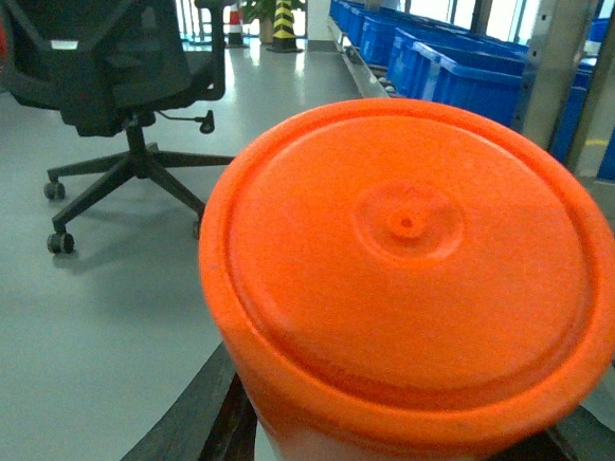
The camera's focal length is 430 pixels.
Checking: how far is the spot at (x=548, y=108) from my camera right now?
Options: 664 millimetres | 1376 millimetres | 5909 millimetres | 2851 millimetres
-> 664 millimetres
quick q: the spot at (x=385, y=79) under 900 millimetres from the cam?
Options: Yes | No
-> No
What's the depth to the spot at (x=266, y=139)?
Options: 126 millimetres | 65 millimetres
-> 65 millimetres
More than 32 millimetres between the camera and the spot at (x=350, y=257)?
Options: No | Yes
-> Yes
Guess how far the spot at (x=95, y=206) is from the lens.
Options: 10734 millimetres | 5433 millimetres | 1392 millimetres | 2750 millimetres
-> 1392 millimetres
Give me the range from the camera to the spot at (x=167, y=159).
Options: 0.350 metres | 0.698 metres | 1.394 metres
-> 1.394 metres
